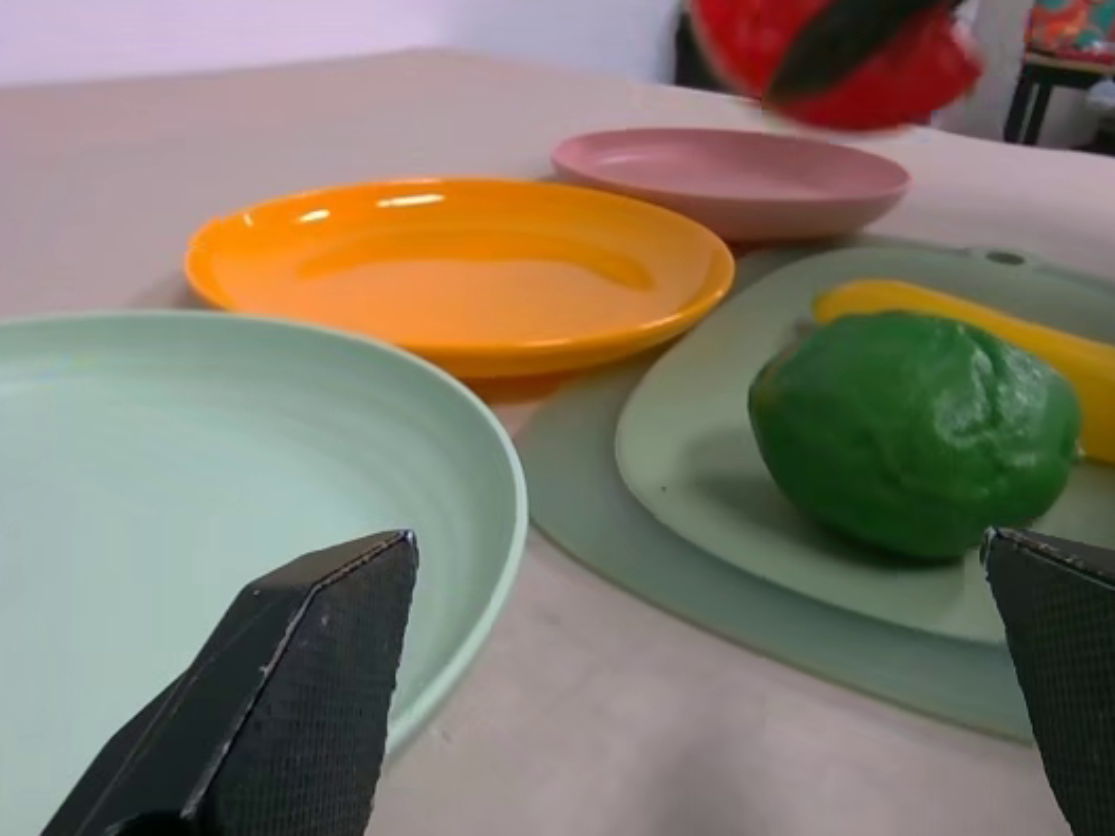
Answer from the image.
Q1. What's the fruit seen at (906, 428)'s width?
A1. Roughly 0.06 meters

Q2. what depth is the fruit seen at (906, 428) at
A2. Roughly 0.16 meters

